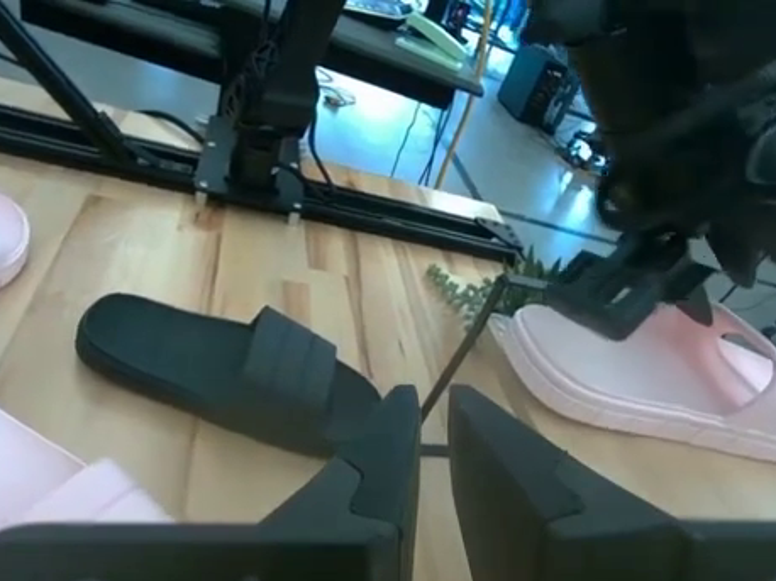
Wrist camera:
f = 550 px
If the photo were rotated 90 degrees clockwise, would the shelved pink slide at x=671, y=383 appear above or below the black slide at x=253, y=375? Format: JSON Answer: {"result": "below"}
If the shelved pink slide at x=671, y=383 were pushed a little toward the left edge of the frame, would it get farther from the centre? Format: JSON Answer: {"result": "no"}
